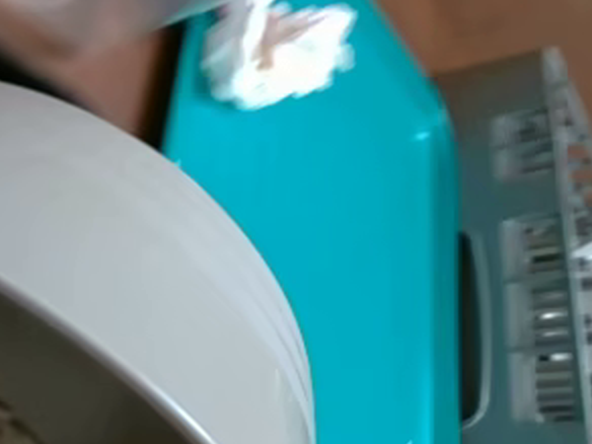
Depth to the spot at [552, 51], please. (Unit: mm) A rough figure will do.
549 mm.
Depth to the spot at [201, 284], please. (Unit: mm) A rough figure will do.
81 mm.
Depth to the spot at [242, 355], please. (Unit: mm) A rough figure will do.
79 mm.
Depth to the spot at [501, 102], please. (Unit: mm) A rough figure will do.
550 mm.
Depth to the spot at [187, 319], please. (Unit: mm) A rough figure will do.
74 mm.
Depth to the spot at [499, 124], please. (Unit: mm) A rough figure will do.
542 mm.
